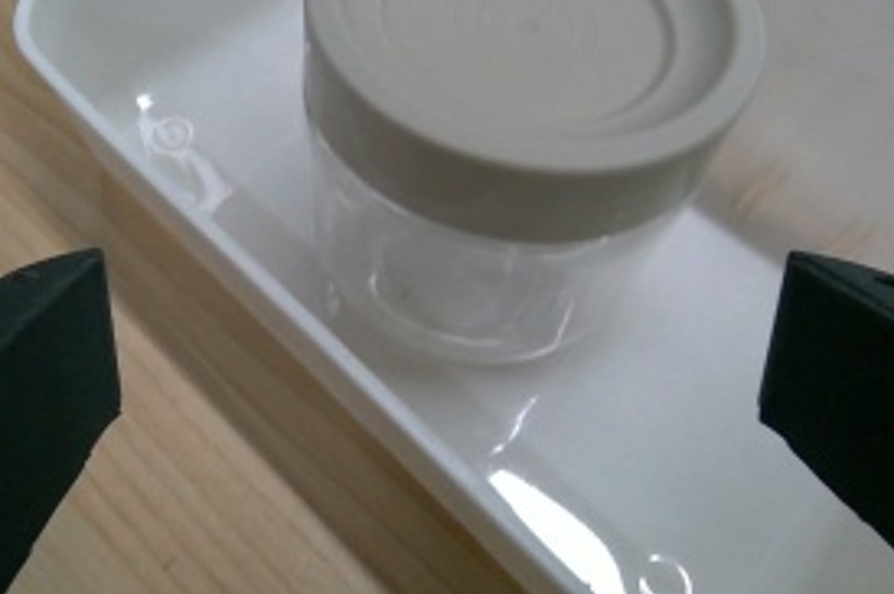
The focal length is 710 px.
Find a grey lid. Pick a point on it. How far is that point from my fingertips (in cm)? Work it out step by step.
Where the fingertips would meet: pixel (430, 279), depth ~ 11.2 cm
Grey lid: pixel (536, 24), depth ~ 12.6 cm
Forward = object depth - fingertip depth = 12.6 - 11.2 = 1.4 cm
Right of the fingertips ~ 2.0 cm
Down from the fingertips ~ -4.4 cm
Total distance = sqrt(forward**2 + right**2 + down**2) = sqrt(1.4**2 + 2.0**2 + (-4.4)**2) = 5.0 cm
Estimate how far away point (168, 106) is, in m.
0.223
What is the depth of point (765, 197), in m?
0.200
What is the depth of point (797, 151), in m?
0.190
